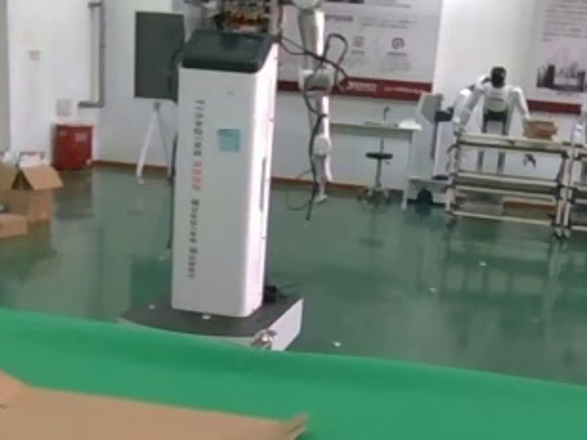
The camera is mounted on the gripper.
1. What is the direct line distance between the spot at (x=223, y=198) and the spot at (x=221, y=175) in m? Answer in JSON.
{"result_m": 0.08}
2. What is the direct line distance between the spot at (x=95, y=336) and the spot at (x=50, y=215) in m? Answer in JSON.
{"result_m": 4.79}
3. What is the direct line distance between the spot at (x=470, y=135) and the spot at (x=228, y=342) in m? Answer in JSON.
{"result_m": 5.32}
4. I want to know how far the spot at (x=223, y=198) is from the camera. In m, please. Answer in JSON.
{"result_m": 2.56}
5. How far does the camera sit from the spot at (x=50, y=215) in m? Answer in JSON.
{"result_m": 5.40}
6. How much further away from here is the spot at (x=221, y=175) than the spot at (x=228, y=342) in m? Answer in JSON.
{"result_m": 1.72}
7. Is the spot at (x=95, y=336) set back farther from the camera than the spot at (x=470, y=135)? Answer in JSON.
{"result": false}
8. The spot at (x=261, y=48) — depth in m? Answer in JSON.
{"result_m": 2.55}
